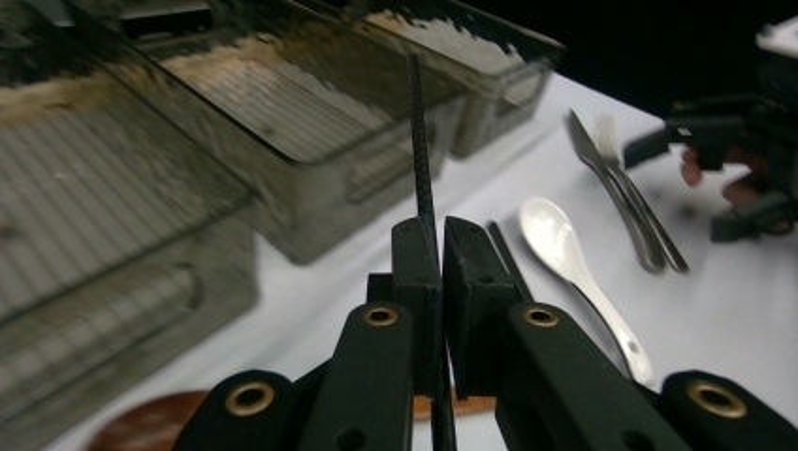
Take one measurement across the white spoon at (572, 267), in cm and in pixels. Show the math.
Real size ≈ 13.3 cm
Edge pixels: (527, 200), (650, 383)
Apparent size = sqrt((650 - 527)^2 + (383 - 200)^2) = 220 px
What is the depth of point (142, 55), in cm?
24.0
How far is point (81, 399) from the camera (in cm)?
15.9
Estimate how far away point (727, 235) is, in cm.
24.7
